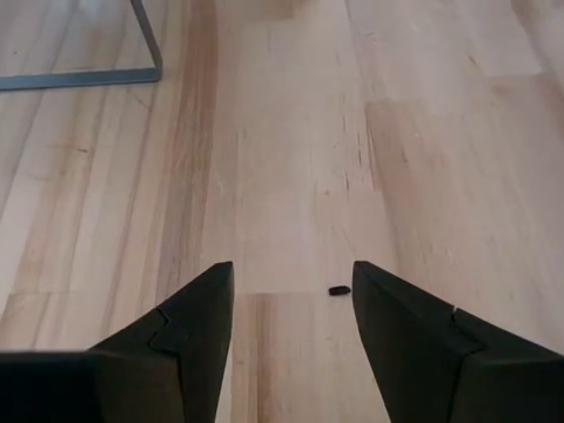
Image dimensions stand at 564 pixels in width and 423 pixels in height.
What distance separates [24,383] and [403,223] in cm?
22.4

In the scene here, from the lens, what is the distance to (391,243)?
228 millimetres

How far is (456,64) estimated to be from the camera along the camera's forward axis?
297 millimetres

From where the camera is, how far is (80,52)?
0.324 m

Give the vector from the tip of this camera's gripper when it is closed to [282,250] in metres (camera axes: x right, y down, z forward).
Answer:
(-0.004, 0.004, 0.119)

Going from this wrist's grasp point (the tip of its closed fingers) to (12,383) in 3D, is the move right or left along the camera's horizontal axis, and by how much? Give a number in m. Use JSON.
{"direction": "left", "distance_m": 0.029}

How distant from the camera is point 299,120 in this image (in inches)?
10.89

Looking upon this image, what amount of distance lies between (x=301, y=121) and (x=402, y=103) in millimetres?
74

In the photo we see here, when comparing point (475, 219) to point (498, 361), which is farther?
point (475, 219)

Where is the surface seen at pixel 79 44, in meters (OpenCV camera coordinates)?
(-0.182, -0.150, 0.329)

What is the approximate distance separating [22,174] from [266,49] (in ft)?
0.689

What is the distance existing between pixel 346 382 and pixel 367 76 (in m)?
0.217

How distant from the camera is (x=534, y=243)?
0.740 feet

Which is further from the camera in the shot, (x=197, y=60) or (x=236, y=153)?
(x=197, y=60)

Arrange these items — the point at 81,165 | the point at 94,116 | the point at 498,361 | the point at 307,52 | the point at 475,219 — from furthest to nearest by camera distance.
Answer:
1. the point at 307,52
2. the point at 94,116
3. the point at 81,165
4. the point at 475,219
5. the point at 498,361

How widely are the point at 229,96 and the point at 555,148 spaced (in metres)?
0.226

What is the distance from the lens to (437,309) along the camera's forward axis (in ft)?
0.249

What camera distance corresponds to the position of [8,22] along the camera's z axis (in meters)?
0.350

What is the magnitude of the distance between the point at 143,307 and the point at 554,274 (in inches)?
9.09

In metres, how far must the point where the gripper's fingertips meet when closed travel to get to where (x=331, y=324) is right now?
0.108

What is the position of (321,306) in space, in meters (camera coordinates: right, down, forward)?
(0.021, 0.052, 0.212)

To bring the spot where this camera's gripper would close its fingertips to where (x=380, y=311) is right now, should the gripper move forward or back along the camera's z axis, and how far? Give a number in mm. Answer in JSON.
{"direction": "back", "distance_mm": 22}

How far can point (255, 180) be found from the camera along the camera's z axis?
253 millimetres

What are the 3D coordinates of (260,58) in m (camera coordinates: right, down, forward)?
(-0.018, -0.125, 0.310)

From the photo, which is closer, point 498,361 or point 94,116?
point 498,361

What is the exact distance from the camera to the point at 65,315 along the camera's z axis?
213mm

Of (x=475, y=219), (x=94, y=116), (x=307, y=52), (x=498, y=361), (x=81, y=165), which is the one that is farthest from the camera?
(x=307, y=52)
